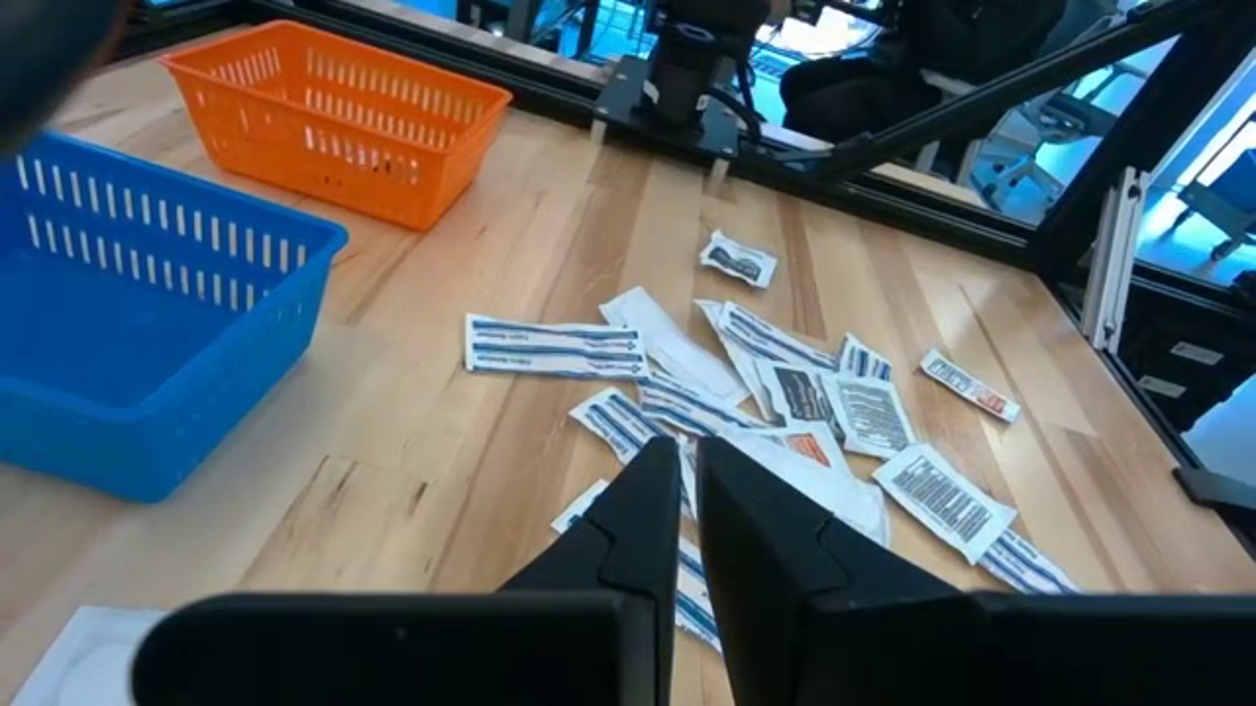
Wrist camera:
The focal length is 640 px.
What is the longest dimension of the blue-striped packet at x=542, y=350?
Answer: 9 centimetres
How far is the orange tray at x=295, y=79 located from the blue-striped packet at x=542, y=350?
Answer: 27 centimetres
Say the depth of the blue-striped packet at x=542, y=350.
Answer: 31 centimetres
